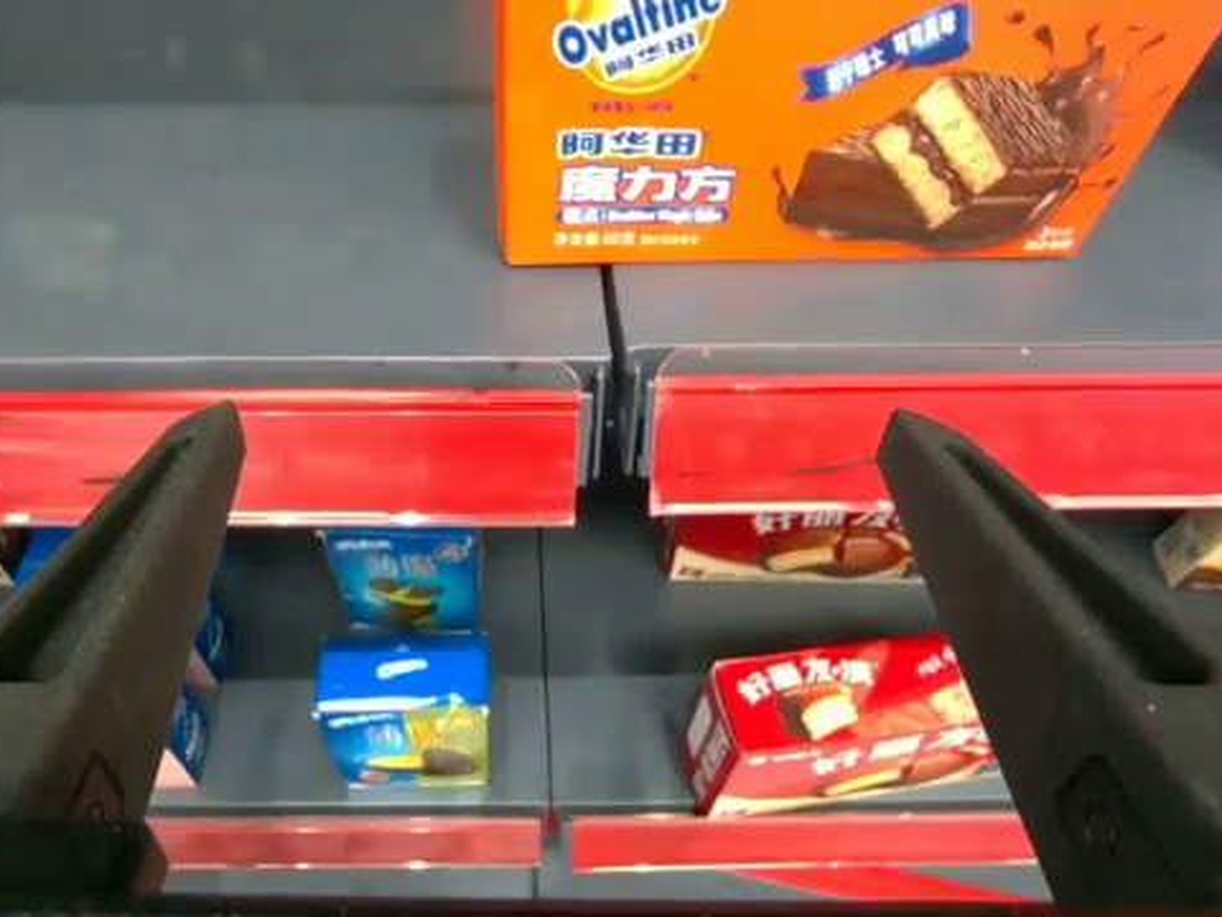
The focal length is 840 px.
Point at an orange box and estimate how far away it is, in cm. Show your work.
Location: (846, 115)
Opposite edges: (497, 132), (1157, 132)
Apparent size = 1157 − 497 = 660 px
True size ≈ 17.9 cm
Distance from the camera = focal length × true size / apparent size = 840 × 17.9 / 660 = 22.8 cm
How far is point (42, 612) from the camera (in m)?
0.082
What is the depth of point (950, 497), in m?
0.103
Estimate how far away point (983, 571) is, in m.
0.096
